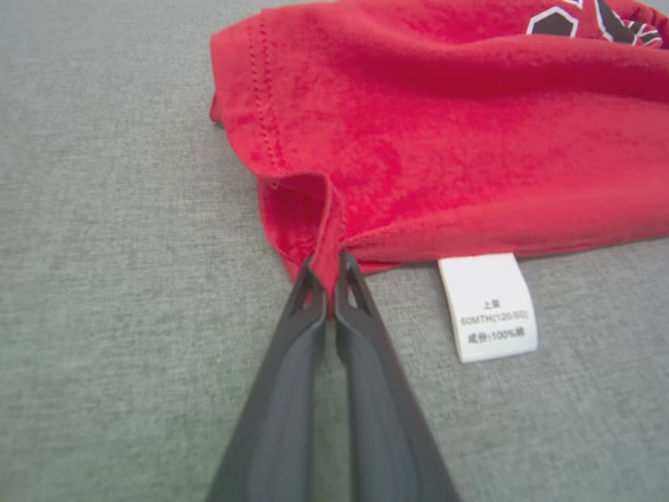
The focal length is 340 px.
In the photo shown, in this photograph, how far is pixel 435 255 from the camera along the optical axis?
112mm

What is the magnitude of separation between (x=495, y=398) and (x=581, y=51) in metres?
0.14

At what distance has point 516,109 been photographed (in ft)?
0.46

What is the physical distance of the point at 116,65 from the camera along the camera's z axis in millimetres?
168

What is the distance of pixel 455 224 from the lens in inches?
4.36

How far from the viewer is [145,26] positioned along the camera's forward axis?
0.20m

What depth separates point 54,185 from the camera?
4.67 inches

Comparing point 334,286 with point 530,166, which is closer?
point 334,286

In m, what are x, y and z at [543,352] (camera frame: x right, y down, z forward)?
(0.065, 0.032, 0.105)

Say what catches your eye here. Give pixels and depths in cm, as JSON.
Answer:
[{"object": "white care label", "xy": [488, 307], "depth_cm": 10.3}]

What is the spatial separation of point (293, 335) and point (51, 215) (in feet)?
0.32

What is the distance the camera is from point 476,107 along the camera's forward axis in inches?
5.38

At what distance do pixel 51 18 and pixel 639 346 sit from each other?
0.35 m

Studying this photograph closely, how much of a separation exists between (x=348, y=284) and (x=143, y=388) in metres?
0.06

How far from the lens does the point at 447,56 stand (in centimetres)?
12.1

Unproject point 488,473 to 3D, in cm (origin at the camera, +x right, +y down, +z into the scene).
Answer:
(4.0, 5.8, 8.8)

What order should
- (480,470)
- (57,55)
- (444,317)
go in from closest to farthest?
1. (480,470)
2. (444,317)
3. (57,55)

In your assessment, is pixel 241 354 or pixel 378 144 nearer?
pixel 241 354
